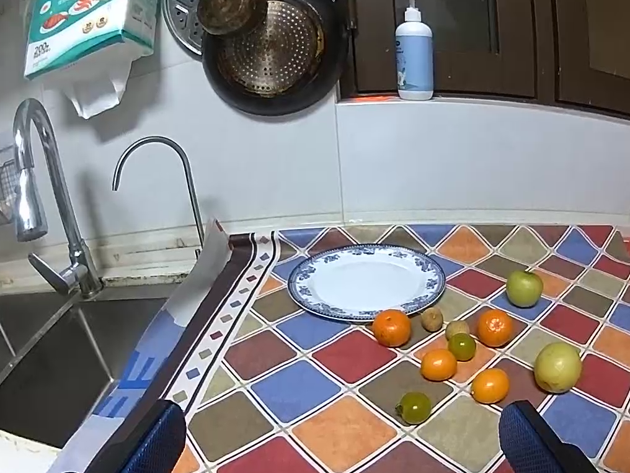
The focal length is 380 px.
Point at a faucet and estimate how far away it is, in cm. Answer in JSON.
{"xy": [79, 274], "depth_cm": 57.4}
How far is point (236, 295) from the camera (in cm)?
53.6
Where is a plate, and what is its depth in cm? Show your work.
Position in the image: (351, 283)
Opposite edges: (288, 282), (444, 282)
Size in the image = 444 - 288 = 156 px
Physical size ≈ 21.7 cm
Distance from the camera = focal length · physical size / size in the image = 380 · 21.7 / 156 = 52.9 cm
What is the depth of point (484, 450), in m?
0.280
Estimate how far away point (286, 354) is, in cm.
41.2
